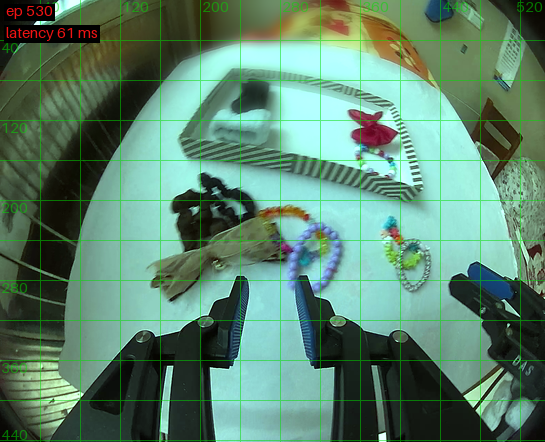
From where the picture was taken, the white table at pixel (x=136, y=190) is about 237mm away.
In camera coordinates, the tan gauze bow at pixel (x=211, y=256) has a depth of 189mm.
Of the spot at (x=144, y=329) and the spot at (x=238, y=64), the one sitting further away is the spot at (x=238, y=64).
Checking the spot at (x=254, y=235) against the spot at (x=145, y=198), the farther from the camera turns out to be the spot at (x=145, y=198).
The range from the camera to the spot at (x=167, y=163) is 257mm.
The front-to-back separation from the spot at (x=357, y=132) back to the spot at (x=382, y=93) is 75mm.
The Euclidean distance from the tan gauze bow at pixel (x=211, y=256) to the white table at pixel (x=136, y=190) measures 157mm.
